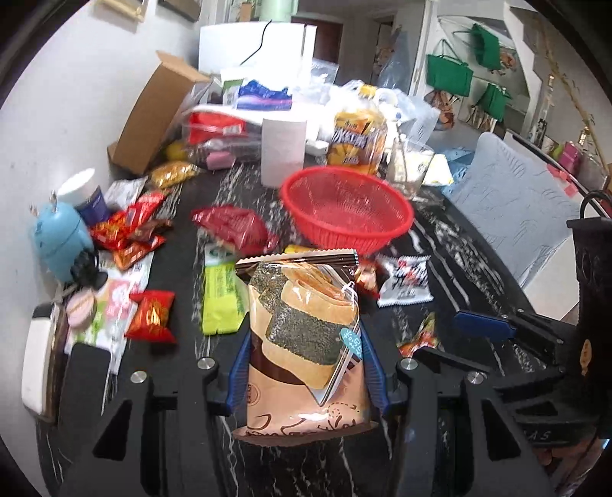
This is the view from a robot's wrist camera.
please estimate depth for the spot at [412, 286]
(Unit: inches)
10.0 in
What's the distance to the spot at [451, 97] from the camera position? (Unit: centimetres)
140.3 cm
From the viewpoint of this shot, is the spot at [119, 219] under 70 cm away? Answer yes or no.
Yes
